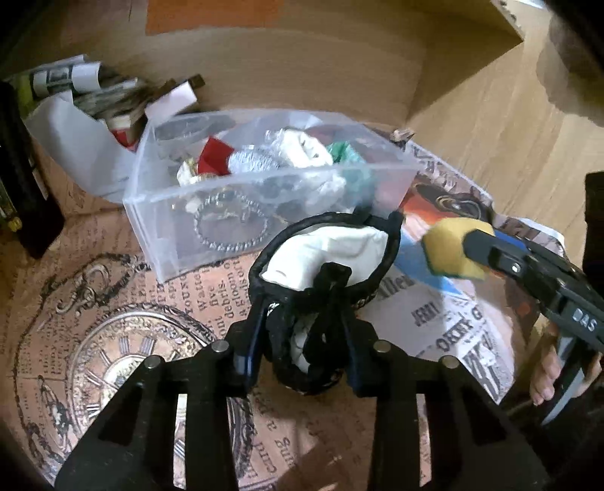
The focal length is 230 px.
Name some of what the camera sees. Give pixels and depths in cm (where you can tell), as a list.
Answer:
- clear plastic bin [159,212]
- black-trimmed white cloth [328,257]: 13.4 cm

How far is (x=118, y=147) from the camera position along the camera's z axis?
0.203 m

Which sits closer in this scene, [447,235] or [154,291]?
[447,235]

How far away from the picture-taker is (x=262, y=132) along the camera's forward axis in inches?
11.28

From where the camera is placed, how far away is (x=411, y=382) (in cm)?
5.7

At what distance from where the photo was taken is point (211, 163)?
0.194 metres

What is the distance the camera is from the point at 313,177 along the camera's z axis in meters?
0.152

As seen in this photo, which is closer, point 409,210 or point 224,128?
point 224,128

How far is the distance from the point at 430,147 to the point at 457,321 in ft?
1.234

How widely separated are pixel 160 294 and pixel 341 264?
0.131 metres

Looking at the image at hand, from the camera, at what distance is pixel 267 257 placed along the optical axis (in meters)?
0.134

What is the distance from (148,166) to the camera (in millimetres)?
150

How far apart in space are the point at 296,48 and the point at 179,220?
13.57 inches

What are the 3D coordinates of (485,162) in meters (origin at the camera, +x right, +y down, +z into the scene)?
(0.307, -0.136, 0.280)

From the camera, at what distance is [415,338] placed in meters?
0.149

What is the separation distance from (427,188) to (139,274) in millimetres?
399

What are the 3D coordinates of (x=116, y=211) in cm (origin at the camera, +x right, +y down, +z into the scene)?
(-19.6, -3.5, 18.6)

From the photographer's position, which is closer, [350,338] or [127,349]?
[350,338]
